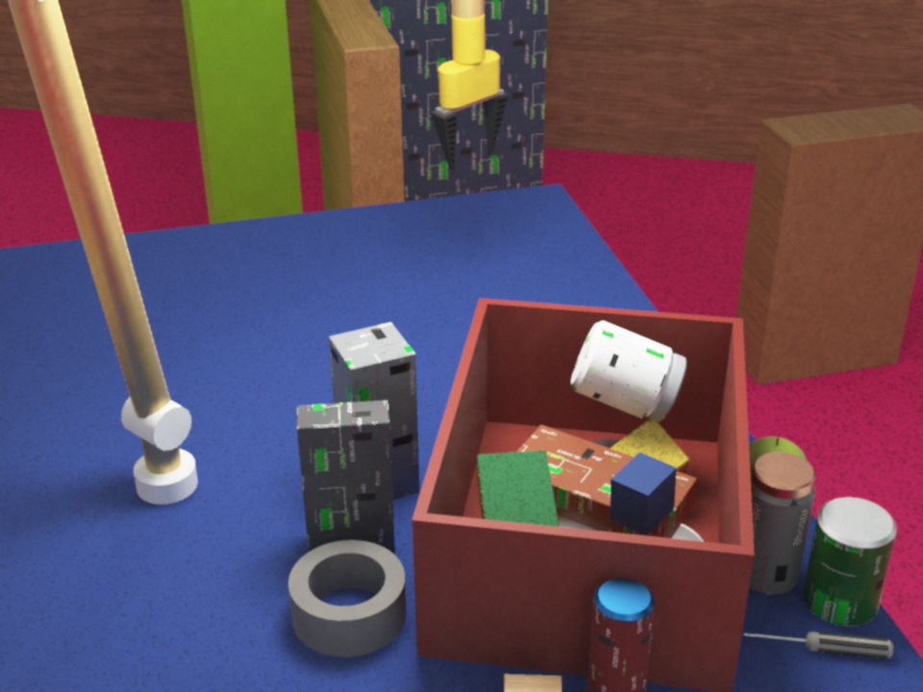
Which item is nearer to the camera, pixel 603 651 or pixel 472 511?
pixel 603 651

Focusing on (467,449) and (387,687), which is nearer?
(387,687)

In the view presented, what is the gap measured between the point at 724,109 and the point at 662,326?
2.806 metres

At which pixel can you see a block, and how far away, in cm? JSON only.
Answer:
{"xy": [642, 493], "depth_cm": 117.1}

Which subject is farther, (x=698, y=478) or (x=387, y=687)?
(x=698, y=478)

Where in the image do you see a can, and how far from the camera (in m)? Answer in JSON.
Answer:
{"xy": [849, 561], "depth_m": 1.196}

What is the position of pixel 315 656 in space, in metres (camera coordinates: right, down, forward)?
(-0.141, 0.300, 1.213)

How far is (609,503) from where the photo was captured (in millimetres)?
1235

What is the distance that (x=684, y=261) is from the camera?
3562mm

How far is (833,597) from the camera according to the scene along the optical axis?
4.020ft

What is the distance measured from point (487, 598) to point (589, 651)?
0.360 feet

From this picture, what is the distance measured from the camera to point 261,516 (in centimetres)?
139.1

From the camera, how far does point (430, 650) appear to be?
3.960ft

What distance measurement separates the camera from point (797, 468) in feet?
4.037

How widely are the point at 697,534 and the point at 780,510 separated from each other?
12.1 cm

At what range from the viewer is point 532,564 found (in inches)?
44.41

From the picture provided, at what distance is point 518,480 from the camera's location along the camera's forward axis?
3.992 ft

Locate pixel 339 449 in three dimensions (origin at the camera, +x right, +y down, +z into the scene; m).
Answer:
(-0.122, 0.103, 1.257)

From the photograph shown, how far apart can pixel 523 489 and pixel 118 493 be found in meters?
0.500
